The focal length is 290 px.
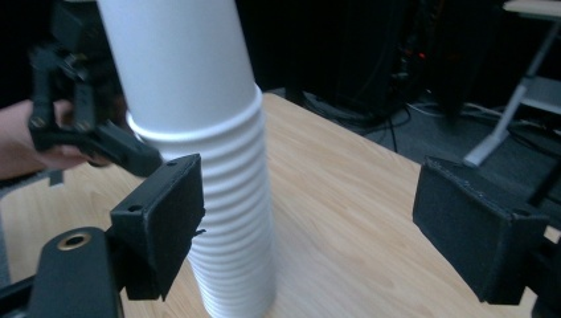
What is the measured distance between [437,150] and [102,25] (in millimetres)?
1719

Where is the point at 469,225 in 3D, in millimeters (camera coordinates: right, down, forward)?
(48, 17, 71)

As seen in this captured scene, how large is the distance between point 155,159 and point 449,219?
5.94 inches

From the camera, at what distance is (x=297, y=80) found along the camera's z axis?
5.479 ft

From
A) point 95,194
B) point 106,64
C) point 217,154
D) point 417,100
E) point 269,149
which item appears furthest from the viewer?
point 417,100

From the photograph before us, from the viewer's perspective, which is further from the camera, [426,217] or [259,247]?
[259,247]

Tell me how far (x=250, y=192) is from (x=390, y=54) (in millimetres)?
1464

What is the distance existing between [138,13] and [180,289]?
321 mm

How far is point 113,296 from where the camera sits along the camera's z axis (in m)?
0.05

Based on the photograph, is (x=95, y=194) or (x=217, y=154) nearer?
(x=217, y=154)

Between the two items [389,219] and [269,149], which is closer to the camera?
[389,219]

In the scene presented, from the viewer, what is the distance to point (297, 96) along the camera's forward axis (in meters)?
1.73

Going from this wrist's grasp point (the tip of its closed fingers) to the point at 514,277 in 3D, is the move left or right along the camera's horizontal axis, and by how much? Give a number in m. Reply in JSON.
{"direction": "right", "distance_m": 0.044}

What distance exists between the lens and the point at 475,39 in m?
1.39

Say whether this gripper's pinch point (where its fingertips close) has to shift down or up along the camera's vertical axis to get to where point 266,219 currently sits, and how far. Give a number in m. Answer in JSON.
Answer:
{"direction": "down", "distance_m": 0.042}

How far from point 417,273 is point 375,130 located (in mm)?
1500

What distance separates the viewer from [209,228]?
0.699 feet

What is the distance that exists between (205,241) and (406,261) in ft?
0.93

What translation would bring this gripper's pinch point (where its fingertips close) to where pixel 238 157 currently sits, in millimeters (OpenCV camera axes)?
(-35, -10, 71)

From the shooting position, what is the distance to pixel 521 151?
61.87 inches

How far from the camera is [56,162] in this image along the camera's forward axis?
23.4 cm

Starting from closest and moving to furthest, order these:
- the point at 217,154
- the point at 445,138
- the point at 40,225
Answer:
the point at 217,154 → the point at 40,225 → the point at 445,138

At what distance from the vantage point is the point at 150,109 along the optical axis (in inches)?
6.22

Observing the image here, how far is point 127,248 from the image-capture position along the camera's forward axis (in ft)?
0.21

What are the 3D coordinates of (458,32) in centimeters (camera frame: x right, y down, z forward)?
(98.5, -70.0, 156.6)

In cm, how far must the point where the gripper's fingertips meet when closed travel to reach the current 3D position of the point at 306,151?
46.8

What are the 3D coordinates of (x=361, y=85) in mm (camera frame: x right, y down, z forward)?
(462, -416, 1605)
